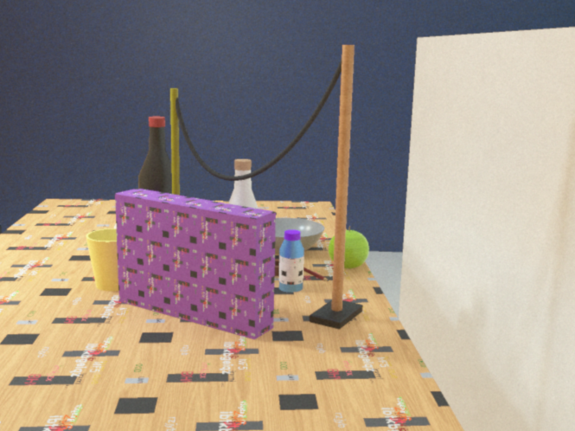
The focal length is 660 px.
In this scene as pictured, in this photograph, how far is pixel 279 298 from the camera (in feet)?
3.930

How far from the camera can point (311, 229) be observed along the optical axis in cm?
153.1

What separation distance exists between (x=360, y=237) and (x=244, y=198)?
26.1 centimetres

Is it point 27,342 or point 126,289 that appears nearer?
point 27,342

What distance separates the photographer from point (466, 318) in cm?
146.6

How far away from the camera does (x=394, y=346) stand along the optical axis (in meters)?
1.009

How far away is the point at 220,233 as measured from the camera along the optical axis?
40.02 inches

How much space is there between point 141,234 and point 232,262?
0.185 m

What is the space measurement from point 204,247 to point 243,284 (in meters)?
0.087

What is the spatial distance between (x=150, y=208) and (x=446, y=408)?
554 millimetres

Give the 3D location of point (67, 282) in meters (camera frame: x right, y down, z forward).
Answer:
(-0.411, 0.125, 1.255)

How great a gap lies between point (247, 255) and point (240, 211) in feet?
0.227

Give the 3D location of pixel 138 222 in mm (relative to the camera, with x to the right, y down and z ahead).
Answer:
(-245, 12, 1103)

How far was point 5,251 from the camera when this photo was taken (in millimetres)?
1434

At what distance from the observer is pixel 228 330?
41.19 inches

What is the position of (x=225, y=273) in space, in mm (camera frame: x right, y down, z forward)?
(-96, 90, 1028)

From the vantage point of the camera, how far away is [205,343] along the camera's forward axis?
1009 millimetres

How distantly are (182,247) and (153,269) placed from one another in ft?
0.261

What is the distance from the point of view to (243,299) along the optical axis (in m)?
1.018
